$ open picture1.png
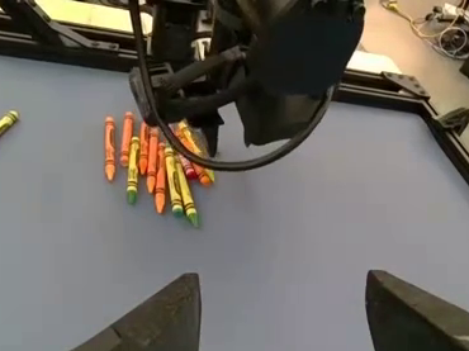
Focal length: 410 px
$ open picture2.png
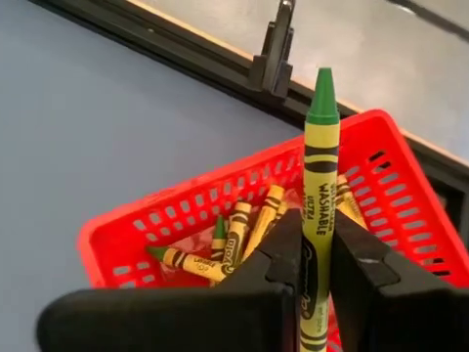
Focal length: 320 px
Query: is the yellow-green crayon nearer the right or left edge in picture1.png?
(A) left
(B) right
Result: A
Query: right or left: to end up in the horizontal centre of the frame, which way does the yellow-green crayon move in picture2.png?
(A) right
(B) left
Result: B
